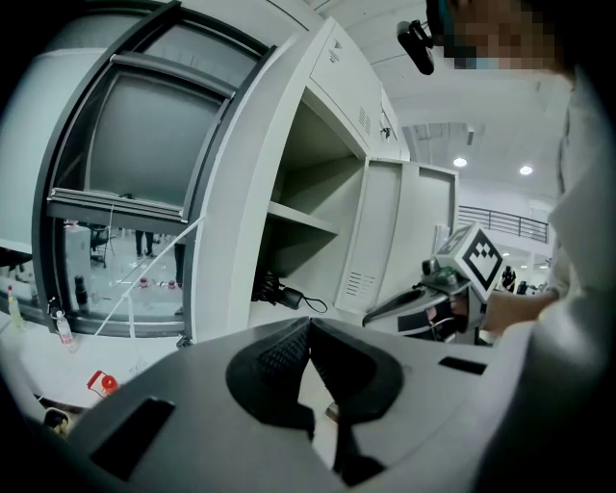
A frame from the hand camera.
| direct distance the surface at column 345, row 145–the surface at column 318, row 187 | 178 mm |
| direct distance the surface at column 203, row 194–the surface at column 253, row 293 | 626 mm |
| the surface at column 265, row 211 distance from viewpoint | 179 mm |
| the surface at column 345, row 145 observed depth | 329 mm |
